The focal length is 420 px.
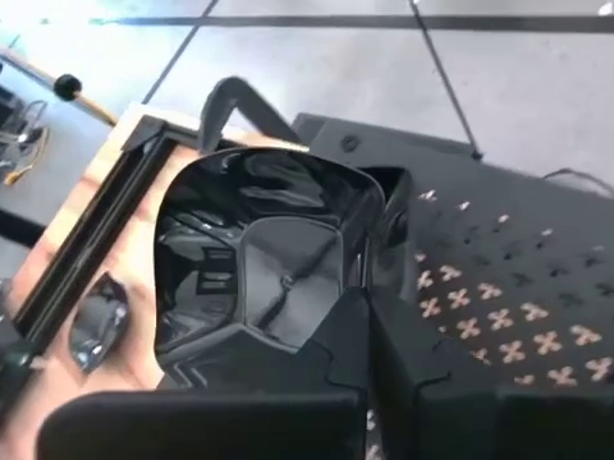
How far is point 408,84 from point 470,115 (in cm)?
29.0

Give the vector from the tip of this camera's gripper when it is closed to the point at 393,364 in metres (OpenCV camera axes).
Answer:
(0.000, 0.006, -0.034)

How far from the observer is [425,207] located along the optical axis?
17.0 cm

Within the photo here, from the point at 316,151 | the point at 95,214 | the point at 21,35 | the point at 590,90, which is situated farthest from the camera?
the point at 21,35

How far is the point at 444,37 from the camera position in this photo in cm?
147.8

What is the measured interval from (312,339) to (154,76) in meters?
2.841

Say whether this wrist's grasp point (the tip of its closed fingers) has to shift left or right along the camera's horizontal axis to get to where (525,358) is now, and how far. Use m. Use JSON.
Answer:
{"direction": "right", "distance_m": 0.055}

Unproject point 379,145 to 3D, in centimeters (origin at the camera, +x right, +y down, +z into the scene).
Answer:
(3.5, -4.0, 19.6)

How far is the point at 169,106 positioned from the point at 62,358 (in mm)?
2062

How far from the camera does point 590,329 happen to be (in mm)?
124

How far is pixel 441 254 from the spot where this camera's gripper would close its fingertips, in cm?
6.3

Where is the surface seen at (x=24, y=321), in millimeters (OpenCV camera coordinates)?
(-346, 113, 522)

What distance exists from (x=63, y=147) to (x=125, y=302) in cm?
292.5

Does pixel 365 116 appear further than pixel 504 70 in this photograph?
Yes

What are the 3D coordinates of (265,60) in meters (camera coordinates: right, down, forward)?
(-0.199, -0.821, 2.019)

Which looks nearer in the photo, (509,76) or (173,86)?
(509,76)

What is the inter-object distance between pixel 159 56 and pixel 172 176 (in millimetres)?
2482

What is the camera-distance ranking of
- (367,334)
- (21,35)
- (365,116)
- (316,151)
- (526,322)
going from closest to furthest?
(367,334) < (526,322) < (316,151) < (365,116) < (21,35)

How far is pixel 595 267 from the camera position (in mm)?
129

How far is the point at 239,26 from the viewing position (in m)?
2.288

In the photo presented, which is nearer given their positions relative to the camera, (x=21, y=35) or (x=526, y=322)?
(x=526, y=322)

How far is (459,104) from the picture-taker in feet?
4.352

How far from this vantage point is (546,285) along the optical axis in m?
0.135

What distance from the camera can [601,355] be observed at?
11.9cm

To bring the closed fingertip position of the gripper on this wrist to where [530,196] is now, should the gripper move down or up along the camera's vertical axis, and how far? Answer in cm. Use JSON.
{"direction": "up", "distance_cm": 3.2}

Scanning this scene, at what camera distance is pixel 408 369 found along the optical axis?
0.217 ft

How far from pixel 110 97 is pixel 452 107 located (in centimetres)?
232.4
